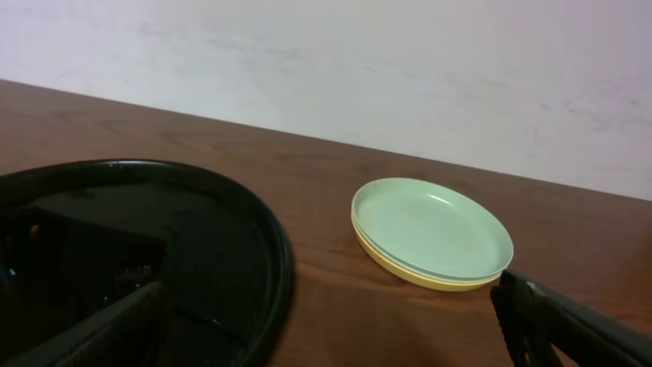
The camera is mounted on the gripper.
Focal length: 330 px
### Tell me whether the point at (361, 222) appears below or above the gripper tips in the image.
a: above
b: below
a

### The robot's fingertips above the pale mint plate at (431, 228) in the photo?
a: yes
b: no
b

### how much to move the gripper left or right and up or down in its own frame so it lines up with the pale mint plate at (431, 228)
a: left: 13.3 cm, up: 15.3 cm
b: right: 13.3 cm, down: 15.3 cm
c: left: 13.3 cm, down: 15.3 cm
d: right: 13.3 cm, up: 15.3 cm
b

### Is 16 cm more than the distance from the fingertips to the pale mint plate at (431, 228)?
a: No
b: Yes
a

